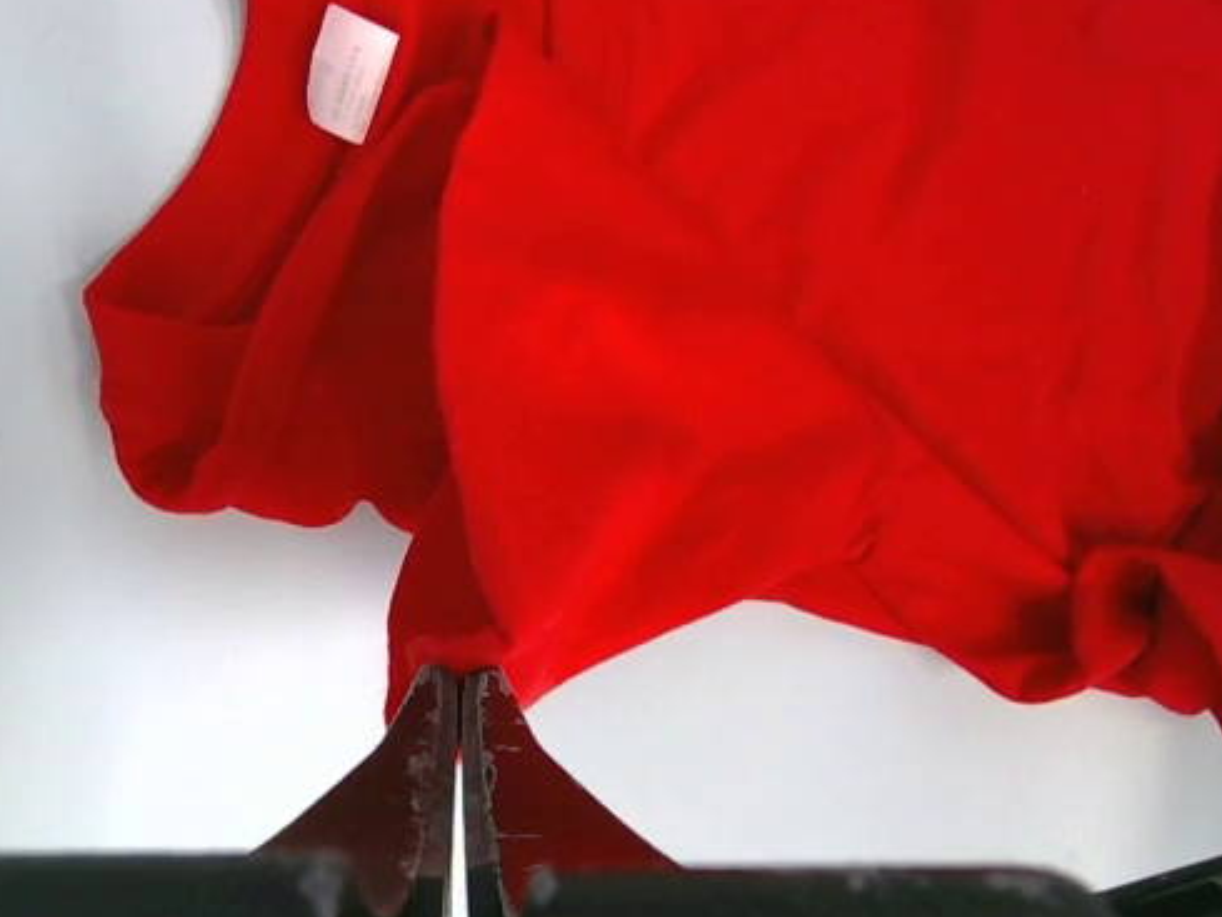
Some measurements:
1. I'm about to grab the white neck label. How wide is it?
1.7 centimetres
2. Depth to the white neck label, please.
22.3 centimetres
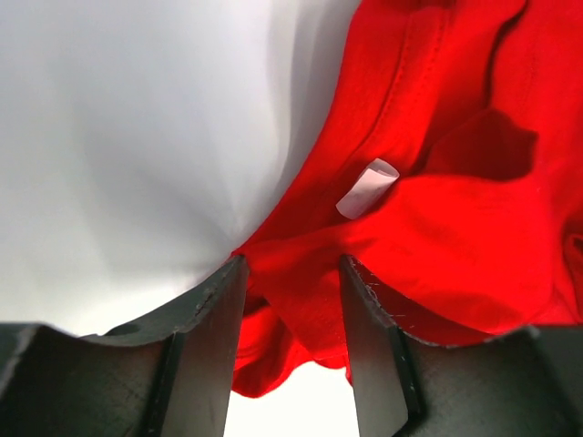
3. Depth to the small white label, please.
13.4 centimetres
